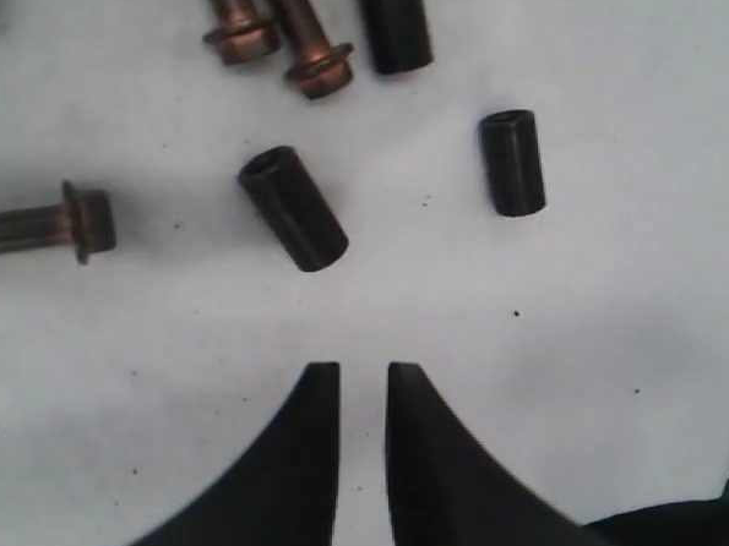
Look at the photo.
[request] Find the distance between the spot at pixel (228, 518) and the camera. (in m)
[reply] The depth is 0.068 metres.
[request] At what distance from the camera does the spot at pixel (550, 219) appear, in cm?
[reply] It's roughly 22.9 centimetres from the lens.
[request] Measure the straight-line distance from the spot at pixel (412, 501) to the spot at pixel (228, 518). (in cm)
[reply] Approximately 2.9 centimetres.
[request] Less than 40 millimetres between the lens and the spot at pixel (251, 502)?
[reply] Nope
